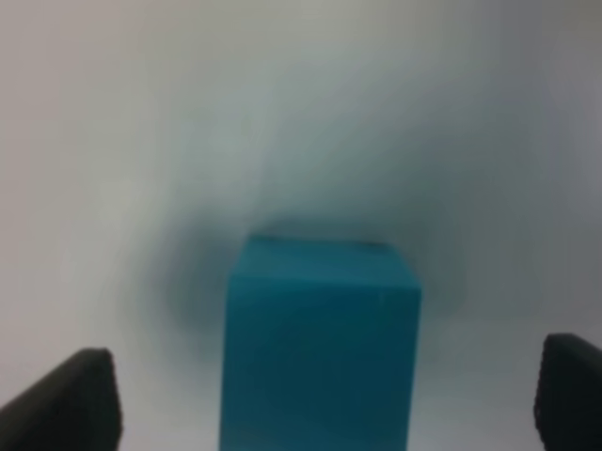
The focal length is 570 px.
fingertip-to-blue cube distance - 0.007 m
